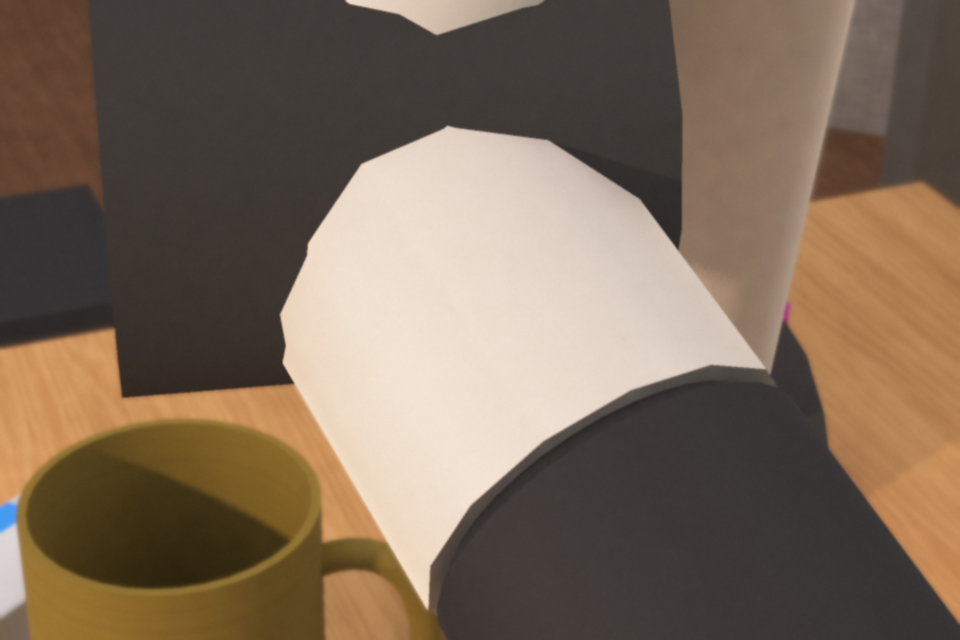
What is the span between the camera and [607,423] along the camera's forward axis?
0.237 meters

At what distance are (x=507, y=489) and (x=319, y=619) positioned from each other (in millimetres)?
381

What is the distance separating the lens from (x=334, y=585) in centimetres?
74.6

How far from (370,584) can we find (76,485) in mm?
154

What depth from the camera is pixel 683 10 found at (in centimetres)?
35.2

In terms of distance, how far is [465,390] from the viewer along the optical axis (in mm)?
244

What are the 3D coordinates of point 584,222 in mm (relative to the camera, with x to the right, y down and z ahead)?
(13, -13, 255)

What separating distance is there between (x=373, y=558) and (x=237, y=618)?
5.2cm

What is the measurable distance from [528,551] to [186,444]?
0.417 meters

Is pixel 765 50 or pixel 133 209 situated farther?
pixel 765 50

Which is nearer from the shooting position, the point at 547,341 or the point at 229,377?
the point at 547,341

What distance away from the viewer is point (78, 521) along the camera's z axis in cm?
63.4

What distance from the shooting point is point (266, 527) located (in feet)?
2.121

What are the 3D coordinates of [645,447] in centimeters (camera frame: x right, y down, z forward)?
(1.9, 1.5, 23.4)

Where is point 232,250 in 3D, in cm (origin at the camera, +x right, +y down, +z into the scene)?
(-3.2, -0.9, 26.0)

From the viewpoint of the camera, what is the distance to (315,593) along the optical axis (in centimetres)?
60.2

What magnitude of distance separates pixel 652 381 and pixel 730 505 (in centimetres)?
1.9

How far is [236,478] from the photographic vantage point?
0.643 metres

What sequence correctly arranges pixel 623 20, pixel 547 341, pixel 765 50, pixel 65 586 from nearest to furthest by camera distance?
pixel 547 341 → pixel 623 20 → pixel 765 50 → pixel 65 586

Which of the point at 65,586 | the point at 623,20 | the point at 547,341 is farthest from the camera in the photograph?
the point at 65,586

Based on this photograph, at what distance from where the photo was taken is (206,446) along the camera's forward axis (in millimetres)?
639

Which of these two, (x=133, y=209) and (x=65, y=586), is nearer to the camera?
(x=133, y=209)

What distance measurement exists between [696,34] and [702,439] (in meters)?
0.136
